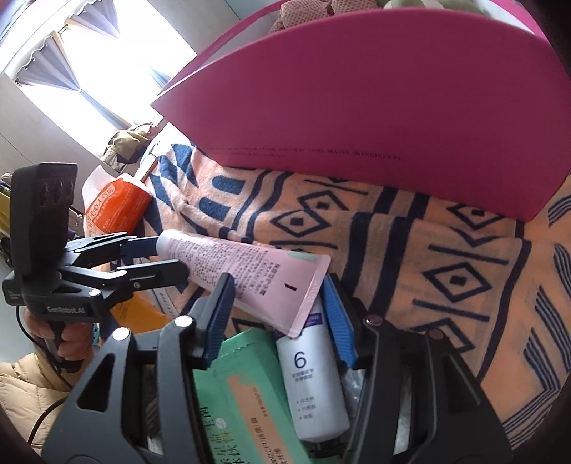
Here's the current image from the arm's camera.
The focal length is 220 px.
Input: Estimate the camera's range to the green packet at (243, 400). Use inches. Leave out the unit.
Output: 3.4
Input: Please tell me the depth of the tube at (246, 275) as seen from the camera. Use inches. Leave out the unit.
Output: 4.9
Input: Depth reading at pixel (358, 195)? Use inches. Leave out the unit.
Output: 5.3
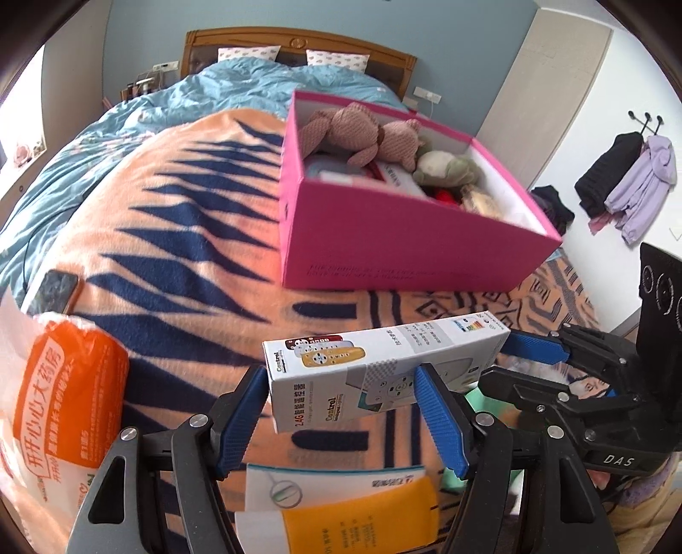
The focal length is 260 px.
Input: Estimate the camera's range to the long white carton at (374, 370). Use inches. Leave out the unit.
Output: 4.3
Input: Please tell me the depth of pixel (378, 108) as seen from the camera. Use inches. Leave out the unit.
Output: 11.4
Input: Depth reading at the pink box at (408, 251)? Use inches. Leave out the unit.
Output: 7.8
